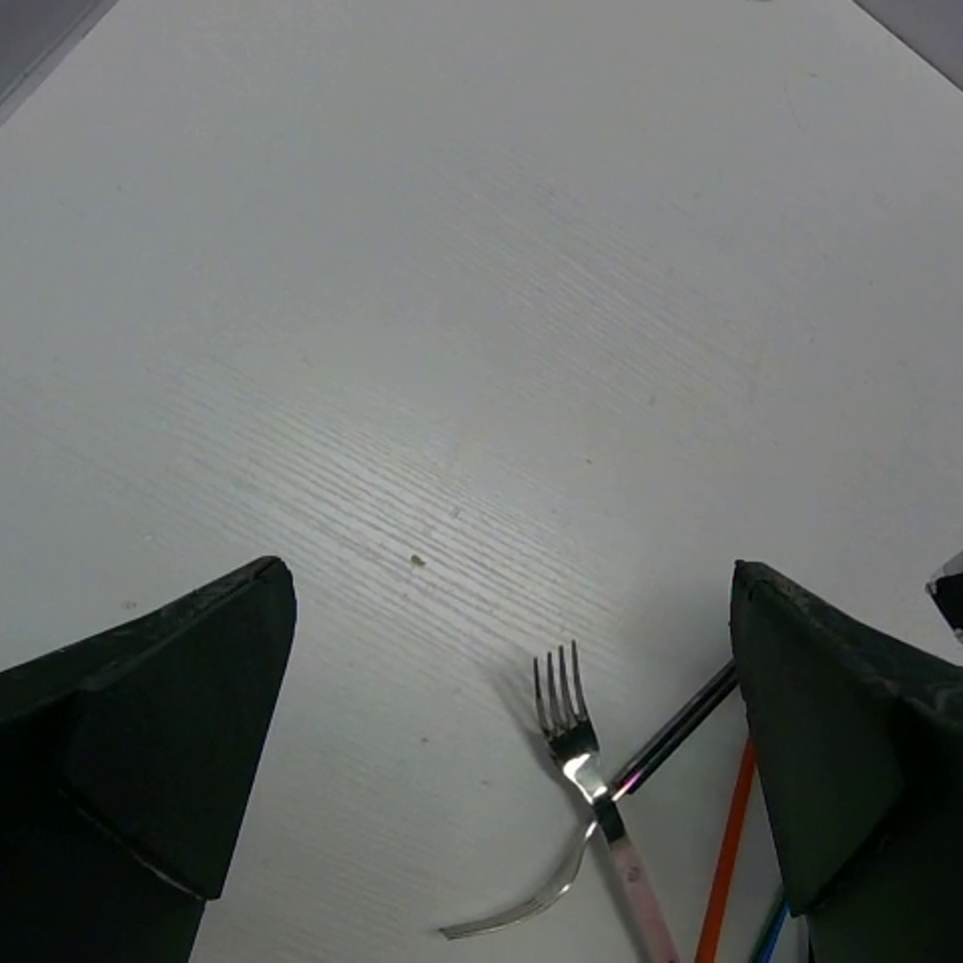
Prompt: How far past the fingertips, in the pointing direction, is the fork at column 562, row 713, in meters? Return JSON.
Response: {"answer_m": 0.071}

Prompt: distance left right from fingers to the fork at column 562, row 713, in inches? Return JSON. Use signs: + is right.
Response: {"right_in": 0.7}

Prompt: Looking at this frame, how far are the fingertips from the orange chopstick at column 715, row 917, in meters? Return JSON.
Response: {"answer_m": 0.307}

